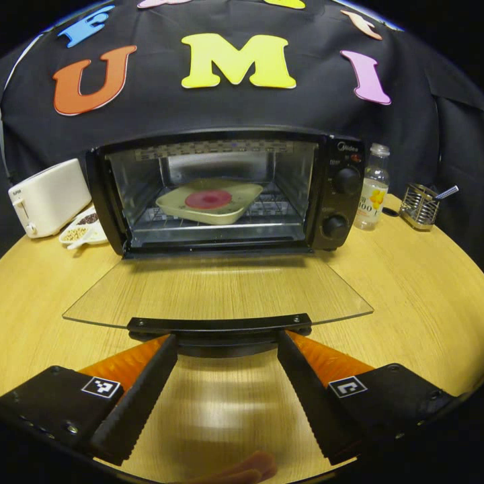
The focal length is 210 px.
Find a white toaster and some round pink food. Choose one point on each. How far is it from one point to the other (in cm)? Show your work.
White toaster: pixel (52, 197), depth ≈ 36.3 cm
Round pink food: pixel (210, 199), depth ≈ 34.9 cm
Offset in the image plane ≈ 38.7 cm
Depth offset = 36.3 - 34.9 = 1.4 cm
Distance = √(offset in the image plane² + depth offset²) = √(38.7² + 1.4²) = 38.7 cm
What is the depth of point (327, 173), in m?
0.22
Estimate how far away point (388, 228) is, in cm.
37.8
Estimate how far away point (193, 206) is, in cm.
33.0
